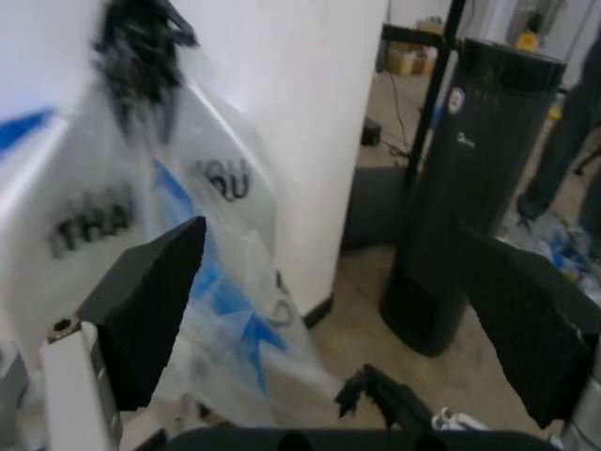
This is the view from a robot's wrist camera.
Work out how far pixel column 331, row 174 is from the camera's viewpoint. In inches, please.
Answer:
27.9 inches
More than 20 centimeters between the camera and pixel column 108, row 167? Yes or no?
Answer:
Yes
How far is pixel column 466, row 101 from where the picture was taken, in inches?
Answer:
26.4 inches
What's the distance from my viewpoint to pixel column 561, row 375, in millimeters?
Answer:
74 millimeters
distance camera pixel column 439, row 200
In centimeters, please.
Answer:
74.1 centimeters
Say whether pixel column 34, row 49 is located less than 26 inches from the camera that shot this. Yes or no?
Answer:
Yes
